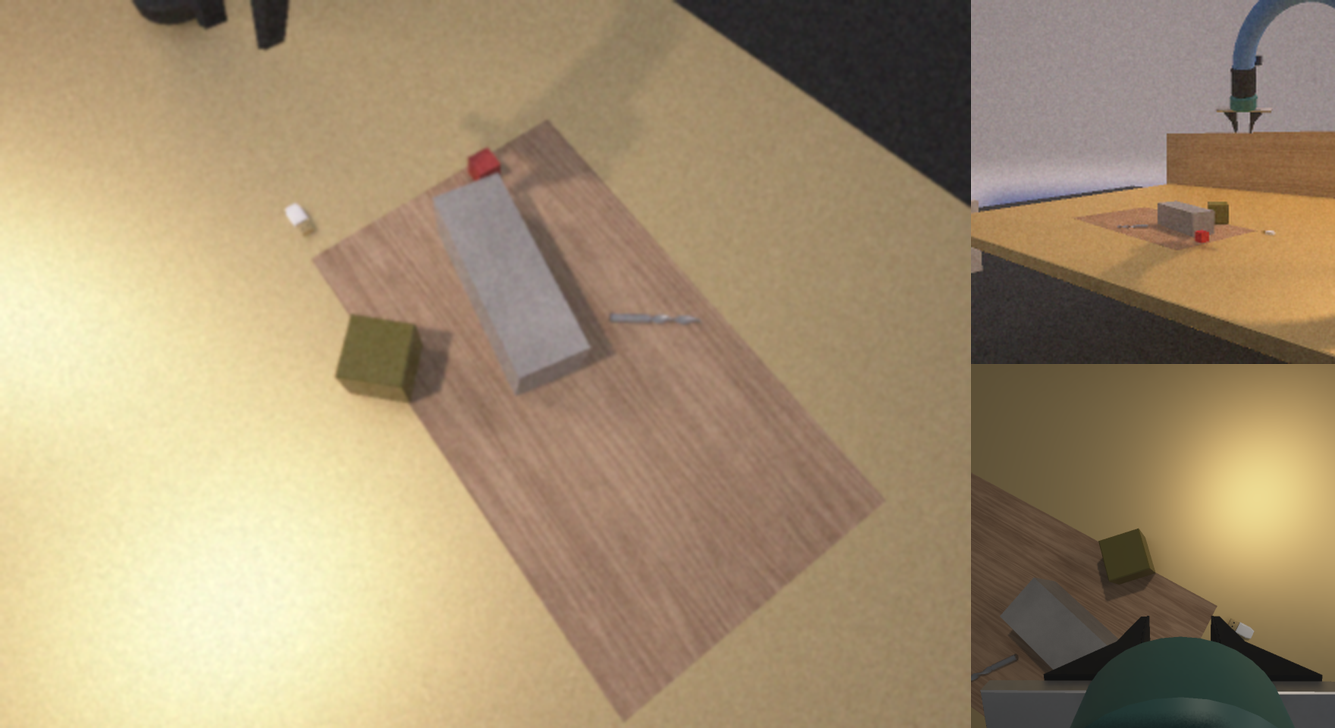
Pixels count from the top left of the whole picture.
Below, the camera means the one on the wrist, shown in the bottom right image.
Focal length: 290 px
1. What is the distance between the block at pixel (x=1055, y=623) and the cube at pixel (x=1127, y=556), measured point to point? In millimeters, please. Roughly is fine. Number only.
117
2. Give me the depth of the block at pixel (x=1055, y=623). In millimeters, please. Roughly is fine. Number only.
362
3. Estimate depth: the USB stick at pixel (x=1241, y=629). In millimeters, please. Roughly is fine. Number only.
378
4. How far away does the cube at pixel (x=1127, y=556) sit from the point where this was shot? In millimeters, please. Roughly is fine. Number only.
371
5. How far off is the spot at pixel (x=1255, y=412) from the spot at pixel (x=998, y=424)? In millimeters, please. Roughly is fine. Number only.
422
6. Camera-to-spot at pixel (x=1255, y=412) range? In millimeters, please. Roughly is fine. Number only.
446
7. At what distance from the camera does the spot at pixel (x=1028, y=513) appear? In millimeters, please. Roughly is fine. Number only.
464
